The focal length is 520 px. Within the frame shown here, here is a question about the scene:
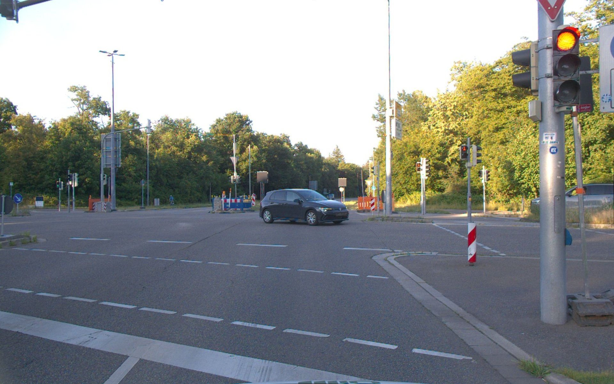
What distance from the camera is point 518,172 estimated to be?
139 ft

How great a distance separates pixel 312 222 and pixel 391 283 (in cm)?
1260

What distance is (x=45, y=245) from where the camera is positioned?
49.0 feet

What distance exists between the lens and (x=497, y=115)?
51893 mm

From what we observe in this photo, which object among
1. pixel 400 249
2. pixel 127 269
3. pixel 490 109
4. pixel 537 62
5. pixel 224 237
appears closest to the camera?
pixel 537 62

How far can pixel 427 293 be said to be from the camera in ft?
25.5

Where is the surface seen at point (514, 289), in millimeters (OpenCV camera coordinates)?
(3051, 1447, 7802)

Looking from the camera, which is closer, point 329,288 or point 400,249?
point 329,288

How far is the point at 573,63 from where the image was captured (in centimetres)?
568

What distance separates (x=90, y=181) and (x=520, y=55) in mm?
65822

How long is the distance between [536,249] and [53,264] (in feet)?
36.0

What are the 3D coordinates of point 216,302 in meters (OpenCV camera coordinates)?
(-1.31, 1.48, 7.06)

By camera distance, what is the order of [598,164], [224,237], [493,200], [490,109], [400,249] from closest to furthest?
[400,249] < [224,237] < [598,164] < [493,200] < [490,109]

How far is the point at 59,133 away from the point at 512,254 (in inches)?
2994

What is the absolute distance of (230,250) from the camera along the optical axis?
1290 cm

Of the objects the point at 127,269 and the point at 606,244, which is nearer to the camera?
the point at 127,269

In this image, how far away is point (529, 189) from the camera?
143ft

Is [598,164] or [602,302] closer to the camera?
[602,302]

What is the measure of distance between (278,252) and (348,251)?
1688 mm

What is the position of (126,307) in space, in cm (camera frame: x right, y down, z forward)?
(-239, 145, 665)

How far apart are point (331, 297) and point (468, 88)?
4989 cm

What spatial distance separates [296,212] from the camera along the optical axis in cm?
2152

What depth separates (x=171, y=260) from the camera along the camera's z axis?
1124 cm
